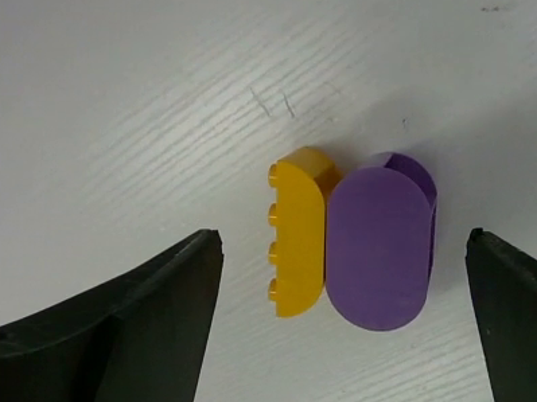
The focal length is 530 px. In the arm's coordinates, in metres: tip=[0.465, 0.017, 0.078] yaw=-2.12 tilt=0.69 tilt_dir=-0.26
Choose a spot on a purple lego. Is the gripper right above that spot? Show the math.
Purple lego: pixel (380, 234)
Going straight down, the gripper lands at: (371, 204)
Error right in the picture ≈ 0.002 m
Error up in the picture ≈ -0.011 m
Picture right, in the arm's axes = (cos(yaw), sin(yaw)) = (cos(-2.12), sin(-2.12)) = (-0.522, -0.853)
Picture up, in the arm's axes = (-sin(yaw), cos(yaw)) = (0.853, -0.522)
Move = error right × picture right + error up × picture up = 0.002 × (-0.522, -0.853) + (-0.011) × (0.853, -0.522) = (-0.010, 0.004) m
Target = tip + move = (0.465, 0.017) + (-0.010, 0.004) = (0.455, 0.021) m
Length of the move = √((-0.010)² + 0.004²) = 0.011 m
Lined up (within 0.02 m)? 0.011 < 0.02, so yes
